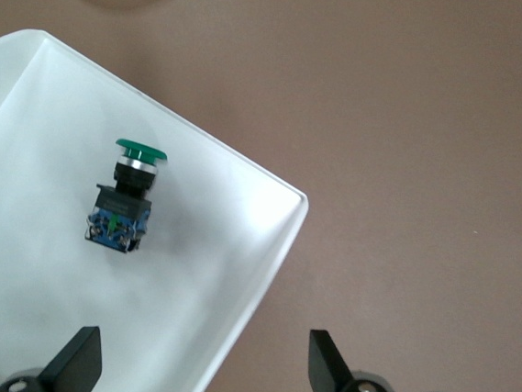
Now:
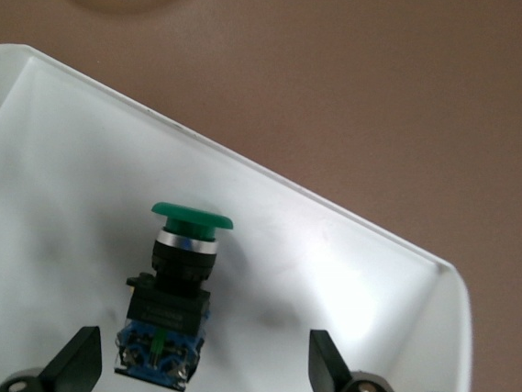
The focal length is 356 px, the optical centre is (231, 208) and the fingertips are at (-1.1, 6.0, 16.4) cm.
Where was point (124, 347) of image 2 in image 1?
[92, 225]
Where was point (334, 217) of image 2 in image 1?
[236, 160]
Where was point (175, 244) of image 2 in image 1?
[128, 164]
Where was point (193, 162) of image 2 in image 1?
[148, 118]
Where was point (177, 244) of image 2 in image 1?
[130, 164]
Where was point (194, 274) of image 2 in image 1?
[138, 183]
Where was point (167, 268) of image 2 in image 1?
[122, 178]
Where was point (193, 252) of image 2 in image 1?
[139, 170]
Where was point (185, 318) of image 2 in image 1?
[129, 208]
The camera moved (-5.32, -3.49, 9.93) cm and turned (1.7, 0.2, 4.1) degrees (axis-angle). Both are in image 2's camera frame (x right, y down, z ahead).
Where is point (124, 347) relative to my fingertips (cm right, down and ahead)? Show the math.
In image 1: (92, 225)
Lens distortion: small
With the camera's turn undone = (92, 225) rotated by (-1.7, -0.2, -4.1) degrees = (92, 246)
Shift in y = 246 − 347 = -101 px
Pixels from centre = 246 − 208 = 38 px
Depth = (focal length × move down − pixels from centre × move ahead) / shift = (356 × (-3.49) − 38 × 9.93) / (-101) = (-1242.44 − 377.34) / (-101) = -1619.78 / (-101) = 16.0 cm
Right of the camera = (x − centre x) × depth / focal length = (124 − 231) × 16.0 / 356 = -4.8 cm
Down from the camera = (y − centre y) × depth / focal length = (347 − 208) × 16.0 / 356 = 6.2 cm
Offset = (right, down, depth) − fingertips = (-4.8, 6.2, 16.0) − (-1.1, 6.0, 16.4) = (-3.7, 0.2, -0.4) cm
Between the fingers? maybe
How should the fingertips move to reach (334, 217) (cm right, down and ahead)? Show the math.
In image 1: (236, 160)
Lens distortion: small
With the camera's turn undone = (236, 160) rotated by (-1.7, -0.2, -4.1) degrees = (232, 171)
Shift in x = 232 − 334 = -102 px
Pixels from centre = 232 − 231 = 1 px
Depth = (focal length × move right − pixels from centre × move ahead) / shift = (356 × (-5.32) − 1 × 9.93) / (-102) = (-1893.92 − 9.93) / (-102) = -1903.85 / (-102) = 18.7 cm
Right of the camera = (x − centre x) × depth / focal length = (334 − 231) × 18.7 / 356 = 5.4 cm
Down from the camera = (y − centre y) × depth / focal length = (217 − 208) × 18.7 / 356 = 0.5 cm
Offset = (right, down, depth) − fingertips = (5.4, 0.5, 18.7) − (-1.1, 6.0, 16.4) = (6.5, -5.5, 2.3) cm
Between the fingers? no
